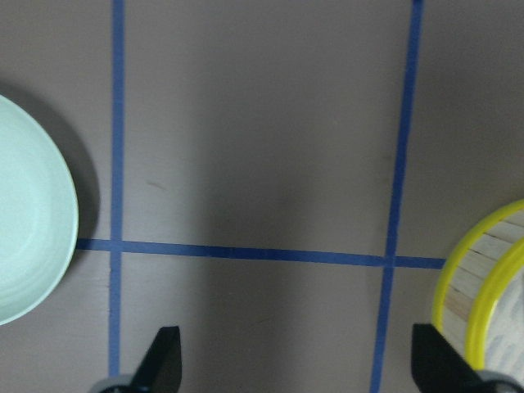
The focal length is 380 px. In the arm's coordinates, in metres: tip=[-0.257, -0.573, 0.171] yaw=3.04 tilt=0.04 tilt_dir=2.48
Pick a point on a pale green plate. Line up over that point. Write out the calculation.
Pale green plate: at (38, 206)
Spot straight below the gripper: (272, 237)
Offset right in the picture ≈ -0.196 m
Offset up in the picture ≈ 0.032 m
Picture right, in the arm's axes = (cos(yaw), sin(yaw)) = (cos(3.04), sin(3.04)) = (-0.995, 0.101)
Picture up, in the arm's axes = (-sin(yaw), cos(yaw)) = (-0.101, -0.995)
Move = offset right · picture right + offset up · picture up = -0.196 · (-0.995, 0.101) + 0.032 · (-0.101, -0.995) = (0.192, -0.052) m
Goal = tip + move = (-0.257, -0.573) + (0.192, -0.052) = (-0.065, -0.625) m
Distance to move = √(0.192² + (-0.052)²) = 0.199 m
Lined up already (within 0.02 m)? 0.199 ≥ 0.02, so no
